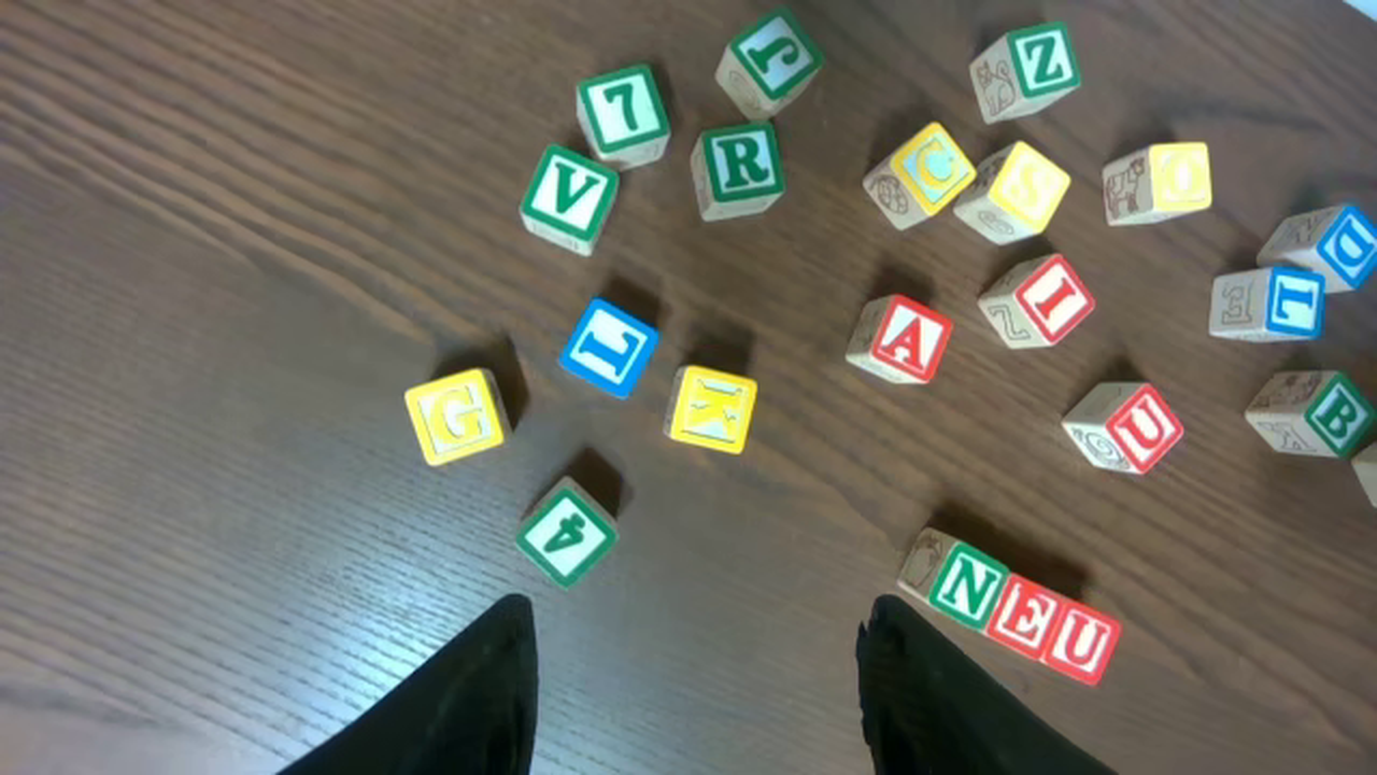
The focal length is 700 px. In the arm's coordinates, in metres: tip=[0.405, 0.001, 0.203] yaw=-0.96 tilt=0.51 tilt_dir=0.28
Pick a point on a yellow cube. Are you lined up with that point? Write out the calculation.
Yellow cube: pixel (457, 410)
Spot straight below the gripper: (605, 476)
Error right in the image ≈ -0.057 m
Error up in the image ≈ 0.028 m
Image right, in the arm's axes = (cos(yaw), sin(yaw)) = (cos(-0.96), sin(-0.96)) = (0.574, -0.819)
Image up, in the arm's axes = (-sin(yaw), cos(yaw)) = (0.819, 0.574)
Move = error right * image right + error up * image up = -0.057 * (0.574, -0.819) + 0.028 * (0.819, 0.574) = (-0.010, 0.063) m
Goal = tip + move = (0.405, 0.001) + (-0.010, 0.063) = (0.395, 0.064) m
Distance to move = sqrt((-0.010)^2 + 0.063^2) = 0.064 m
Lined up (within 0.02 m)? 0.064 >= 0.02, so no
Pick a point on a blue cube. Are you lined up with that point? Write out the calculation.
Blue cube: pixel (609, 351)
Spot straight below the gripper: (605, 476)
Error right in the image ≈ 0.000 m
Error up in the image ≈ 0.051 m
Image right, in the arm's axes = (cos(yaw), sin(yaw)) = (cos(-0.96), sin(-0.96)) = (0.574, -0.819)
Image up, in the arm's axes = (-sin(yaw), cos(yaw)) = (0.819, 0.574)
Move = error right * image right + error up * image up = 0.000 * (0.574, -0.819) + 0.051 * (0.819, 0.574) = (0.042, 0.029) m
Goal = tip + move = (0.405, 0.001) + (0.042, 0.029) = (0.447, 0.030) m
Distance to move = sqrt(0.042^2 + 0.029^2) = 0.051 m
Lined up (within 0.02 m)? 0.051 >= 0.02, so no
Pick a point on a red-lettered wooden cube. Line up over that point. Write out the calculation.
Red-lettered wooden cube: pixel (896, 347)
Spot straight below the gripper: (605, 476)
Error right in the image ≈ 0.117 m
Error up in the image ≈ 0.054 m
Image right, in the arm's axes = (cos(yaw), sin(yaw)) = (cos(-0.96), sin(-0.96)) = (0.574, -0.819)
Image up, in the arm's axes = (-sin(yaw), cos(yaw)) = (0.819, 0.574)
Move = error right * image right + error up * image up = 0.117 * (0.574, -0.819) + 0.054 * (0.819, 0.574) = (0.111, -0.065) m
Goal = tip + move = (0.405, 0.001) + (0.111, -0.065) = (0.516, -0.064) m
Distance to move = sqrt(0.111^2 + (-0.065)^2) = 0.129 m
Lined up to begin with (within 0.02 m)? 0.129 >= 0.02, so no
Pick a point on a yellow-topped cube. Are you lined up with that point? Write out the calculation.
Yellow-topped cube: pixel (1005, 205)
Spot straight below the gripper: (605, 476)
Error right in the image ≈ 0.166 m
Error up in the image ≈ 0.115 m
Image right, in the arm's axes = (cos(yaw), sin(yaw)) = (cos(-0.96), sin(-0.96)) = (0.574, -0.819)
Image up, in the arm's axes = (-sin(yaw), cos(yaw)) = (0.819, 0.574)
Move = error right * image right + error up * image up = 0.166 * (0.574, -0.819) + 0.115 * (0.819, 0.574) = (0.189, -0.070) m
Goal = tip + move = (0.405, 0.001) + (0.189, -0.070) = (0.594, -0.069) m
Distance to move = sqrt(0.189^2 + (-0.070)^2) = 0.202 m
Lined up (within 0.02 m)? 0.202 >= 0.02, so no
